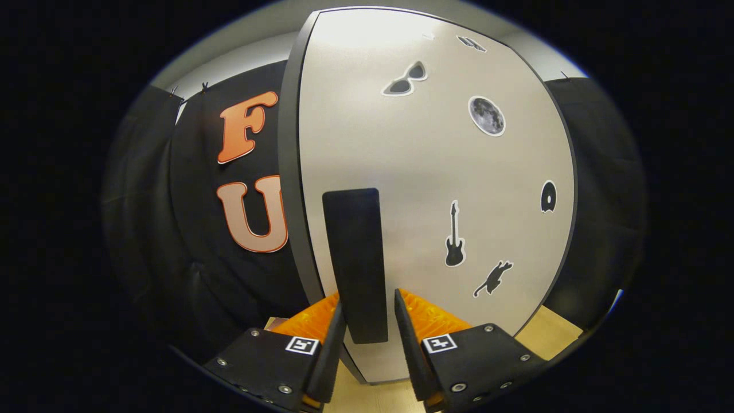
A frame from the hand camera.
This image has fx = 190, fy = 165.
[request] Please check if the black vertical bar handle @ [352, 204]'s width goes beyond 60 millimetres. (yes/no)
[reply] No.
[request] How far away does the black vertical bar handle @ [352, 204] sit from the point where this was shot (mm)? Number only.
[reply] 99
